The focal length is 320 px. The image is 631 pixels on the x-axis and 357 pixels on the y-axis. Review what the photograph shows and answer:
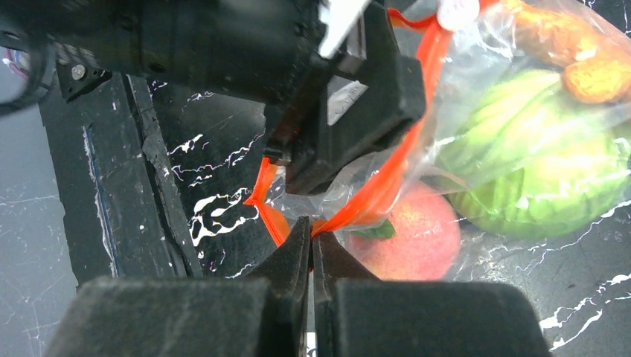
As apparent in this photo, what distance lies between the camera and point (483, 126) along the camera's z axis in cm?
16.9

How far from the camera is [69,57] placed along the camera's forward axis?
0.12m

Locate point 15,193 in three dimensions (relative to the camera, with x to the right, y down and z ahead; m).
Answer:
(-0.366, 0.014, 0.389)

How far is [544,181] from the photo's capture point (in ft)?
0.55

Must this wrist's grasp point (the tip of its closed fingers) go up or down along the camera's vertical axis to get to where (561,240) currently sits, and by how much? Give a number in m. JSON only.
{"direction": "down", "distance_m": 0.021}

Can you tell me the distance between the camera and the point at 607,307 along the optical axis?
0.672 feet

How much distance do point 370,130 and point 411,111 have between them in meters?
0.02

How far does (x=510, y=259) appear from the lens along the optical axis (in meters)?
0.23

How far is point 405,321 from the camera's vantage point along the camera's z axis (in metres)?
0.03

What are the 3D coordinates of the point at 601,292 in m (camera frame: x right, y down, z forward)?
(0.185, 0.072, 0.207)

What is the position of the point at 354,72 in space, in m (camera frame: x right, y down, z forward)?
(0.014, -0.038, 0.113)

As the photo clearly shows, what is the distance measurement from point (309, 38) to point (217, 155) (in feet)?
0.73

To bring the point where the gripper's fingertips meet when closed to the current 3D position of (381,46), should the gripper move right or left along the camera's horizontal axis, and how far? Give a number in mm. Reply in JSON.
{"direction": "right", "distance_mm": 24}

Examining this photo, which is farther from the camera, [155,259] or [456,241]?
[155,259]

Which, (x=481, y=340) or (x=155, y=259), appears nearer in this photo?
(x=481, y=340)

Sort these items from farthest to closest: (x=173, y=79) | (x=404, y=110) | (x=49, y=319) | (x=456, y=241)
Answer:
(x=49, y=319)
(x=456, y=241)
(x=173, y=79)
(x=404, y=110)

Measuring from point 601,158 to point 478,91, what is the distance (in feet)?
0.23

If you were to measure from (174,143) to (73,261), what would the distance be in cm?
17.1

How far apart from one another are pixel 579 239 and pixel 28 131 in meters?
0.58

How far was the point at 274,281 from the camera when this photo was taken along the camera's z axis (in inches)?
3.05

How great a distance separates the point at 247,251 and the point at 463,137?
0.20 metres

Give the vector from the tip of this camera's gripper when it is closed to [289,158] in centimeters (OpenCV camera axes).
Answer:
(-1.2, -3.2, 2.1)

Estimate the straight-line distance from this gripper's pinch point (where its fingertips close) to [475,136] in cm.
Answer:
9.8

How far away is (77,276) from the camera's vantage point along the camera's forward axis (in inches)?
13.29

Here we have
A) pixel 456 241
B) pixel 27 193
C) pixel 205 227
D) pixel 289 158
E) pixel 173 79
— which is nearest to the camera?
pixel 173 79

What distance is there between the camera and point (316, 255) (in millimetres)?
99

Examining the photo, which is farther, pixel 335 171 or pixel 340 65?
pixel 335 171
